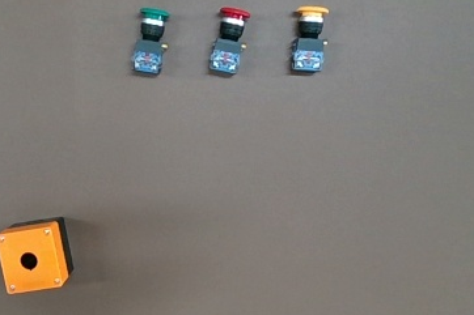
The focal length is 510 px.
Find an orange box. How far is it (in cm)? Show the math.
Pixel: (36, 258)
Opposite edges: (1, 262), (69, 249)
Apparent size = √((69 − 1)² + (262 − 249)²) = 69 px
Actual size ≈ 8.4 cm
Distance = focal length × actual size / apparent size = 510 × 8.4 / 69 = 62.1 cm
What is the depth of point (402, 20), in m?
0.630
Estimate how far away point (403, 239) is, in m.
0.669
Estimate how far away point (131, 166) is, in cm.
66.8
